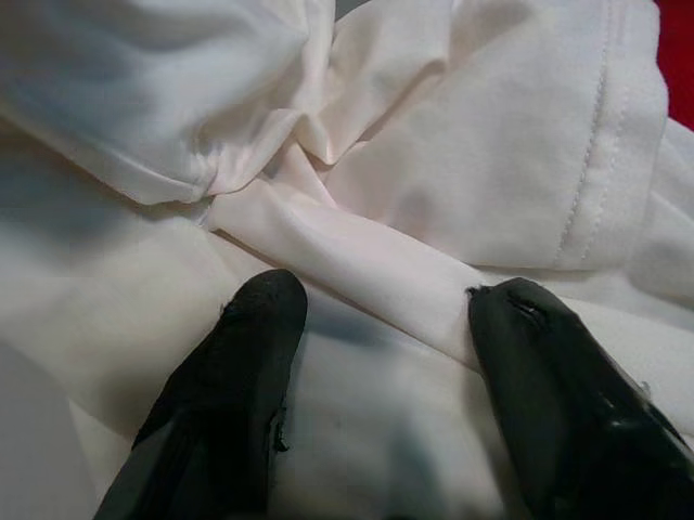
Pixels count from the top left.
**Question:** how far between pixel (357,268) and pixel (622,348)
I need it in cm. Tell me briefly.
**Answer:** distance from pixel (357,268) to pixel (622,348) is roughly 6.2 cm

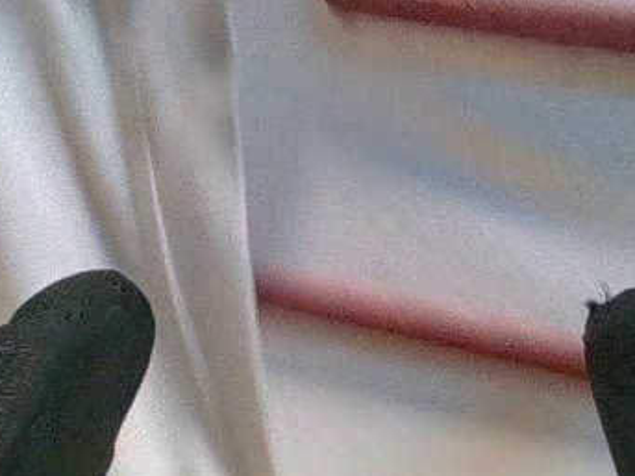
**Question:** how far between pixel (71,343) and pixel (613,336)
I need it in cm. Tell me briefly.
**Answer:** distance from pixel (71,343) to pixel (613,336) is roughly 6.3 cm

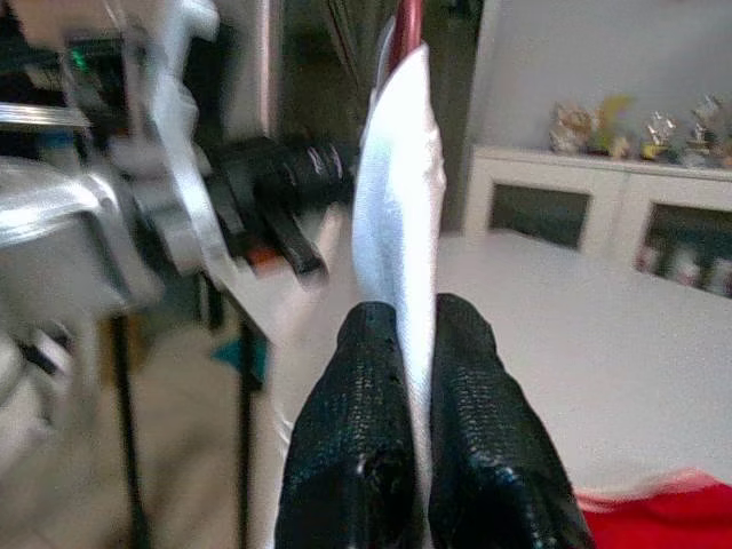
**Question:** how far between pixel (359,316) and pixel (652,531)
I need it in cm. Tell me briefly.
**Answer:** distance from pixel (359,316) to pixel (652,531) is roughly 29.2 cm

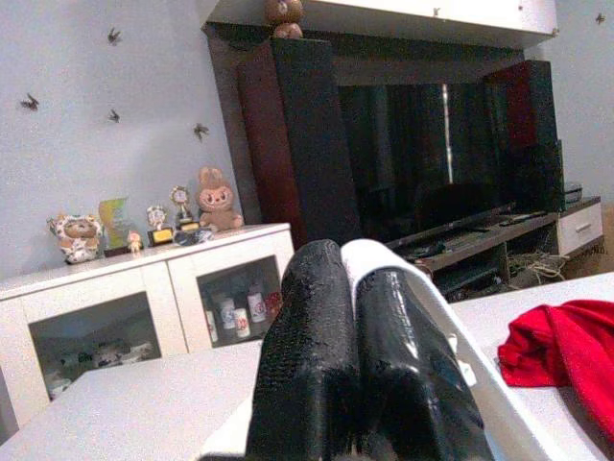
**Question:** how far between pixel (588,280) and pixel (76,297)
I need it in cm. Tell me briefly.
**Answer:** distance from pixel (588,280) to pixel (76,297) is roughly 111.7 cm

